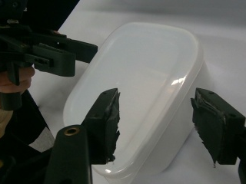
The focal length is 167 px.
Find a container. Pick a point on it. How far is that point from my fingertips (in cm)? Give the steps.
Where the fingertips would meet: at (155, 104), depth ≈ 11.2 cm
Container: at (141, 69), depth ≈ 13.3 cm
Ahead = object depth − fingertip depth = 13.3 − 11.2 = 2.1 cm
Right of the fingertips ≈ -0.9 cm
Down from the fingertips ≈ -2.7 cm
Straight-line distance = √(ahead² + right² + down²) = √(2.1² + (-0.9)² + (-2.7)²) = 3.5 cm
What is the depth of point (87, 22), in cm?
37.8
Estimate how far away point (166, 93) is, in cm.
11.3
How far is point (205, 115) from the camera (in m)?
0.089
